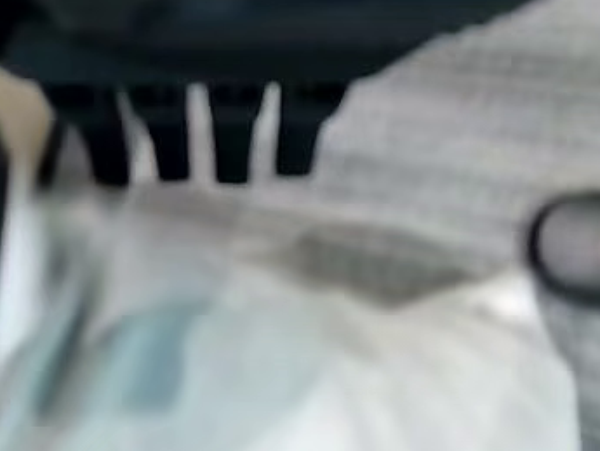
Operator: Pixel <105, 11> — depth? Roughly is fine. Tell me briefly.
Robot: Maybe 5cm.
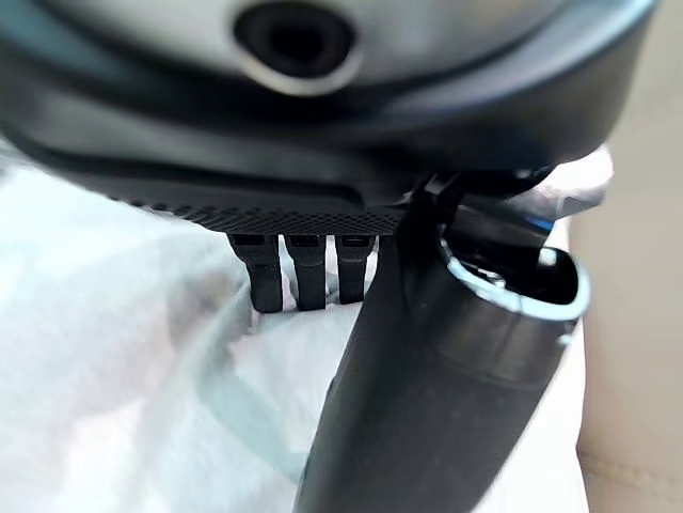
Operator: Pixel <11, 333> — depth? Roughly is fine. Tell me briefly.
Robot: Maybe 13cm.
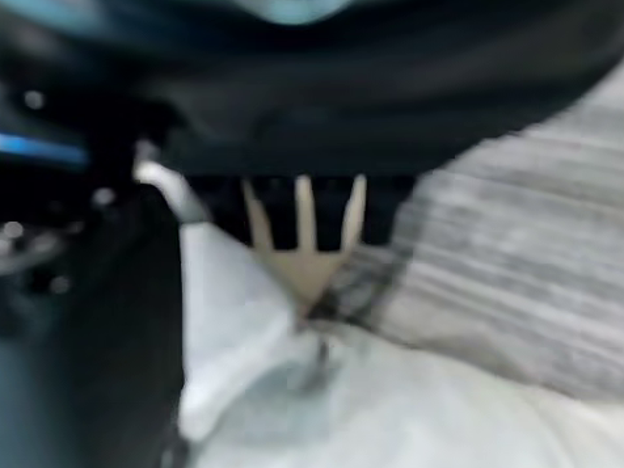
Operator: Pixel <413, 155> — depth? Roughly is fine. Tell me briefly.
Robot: Maybe 7cm.
